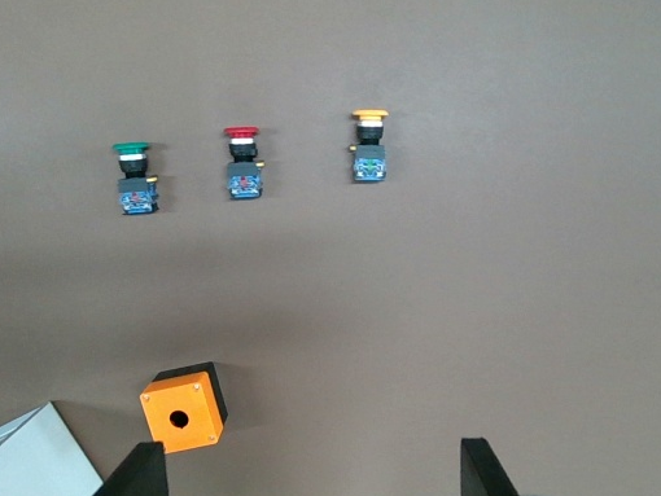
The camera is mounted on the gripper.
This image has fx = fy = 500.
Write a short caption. Push-button parts and a drilled orange box rest on a plain grey surface.
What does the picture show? A grey surface holds three push-button switches with green, red and yellow caps, an orange and black box with a round hole, and part of a white object, with dark gripper jaws at the bottom edge.
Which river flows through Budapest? The Danube
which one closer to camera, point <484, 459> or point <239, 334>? Point <484, 459>.
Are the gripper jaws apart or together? Apart
